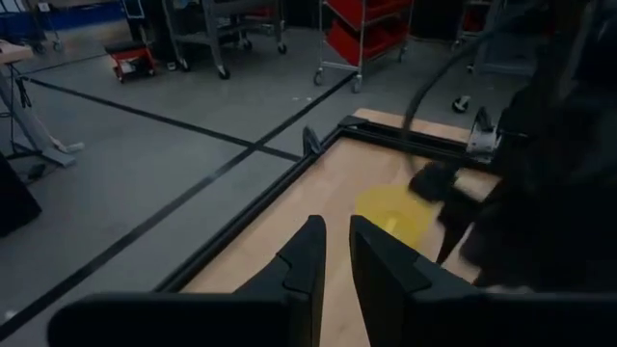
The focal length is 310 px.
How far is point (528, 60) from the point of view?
323.8 cm

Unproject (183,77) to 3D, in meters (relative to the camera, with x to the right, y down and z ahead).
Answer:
(-1.408, -1.095, 3.444)

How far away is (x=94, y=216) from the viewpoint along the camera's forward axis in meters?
1.658

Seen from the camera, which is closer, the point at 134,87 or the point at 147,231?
the point at 147,231

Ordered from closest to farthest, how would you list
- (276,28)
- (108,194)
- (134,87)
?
(108,194), (134,87), (276,28)

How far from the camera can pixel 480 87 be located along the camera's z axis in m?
2.992

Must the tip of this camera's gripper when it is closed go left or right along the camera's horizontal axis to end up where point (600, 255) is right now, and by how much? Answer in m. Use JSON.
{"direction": "right", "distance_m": 0.147}

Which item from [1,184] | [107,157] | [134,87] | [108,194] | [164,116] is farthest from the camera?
[134,87]

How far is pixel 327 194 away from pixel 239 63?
143.52 inches

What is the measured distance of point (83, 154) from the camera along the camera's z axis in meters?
2.183

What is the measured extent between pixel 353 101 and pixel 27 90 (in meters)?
3.385

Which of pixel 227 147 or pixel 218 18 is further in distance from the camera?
pixel 218 18

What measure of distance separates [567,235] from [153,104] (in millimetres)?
3209

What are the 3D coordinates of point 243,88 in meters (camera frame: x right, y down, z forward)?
(-0.676, -0.886, 3.133)

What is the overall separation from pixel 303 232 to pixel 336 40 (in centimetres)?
322.3

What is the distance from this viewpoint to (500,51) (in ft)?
10.484

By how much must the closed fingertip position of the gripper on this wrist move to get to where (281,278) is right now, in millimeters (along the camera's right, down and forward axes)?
(-16, 2, -45)

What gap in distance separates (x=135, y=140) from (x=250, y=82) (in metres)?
1.371

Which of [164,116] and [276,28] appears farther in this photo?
[276,28]

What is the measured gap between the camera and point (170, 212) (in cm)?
167.3

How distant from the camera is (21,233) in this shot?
156.6cm

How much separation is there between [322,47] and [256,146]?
1860 millimetres

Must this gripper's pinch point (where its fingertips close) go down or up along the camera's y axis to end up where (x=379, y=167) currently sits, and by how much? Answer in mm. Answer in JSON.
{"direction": "up", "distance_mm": 39}

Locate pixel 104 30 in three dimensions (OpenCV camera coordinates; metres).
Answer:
(-3.260, -2.310, 4.881)

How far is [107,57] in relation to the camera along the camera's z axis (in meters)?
4.203

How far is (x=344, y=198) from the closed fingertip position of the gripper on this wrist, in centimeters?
48.1

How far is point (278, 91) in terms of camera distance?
3065mm
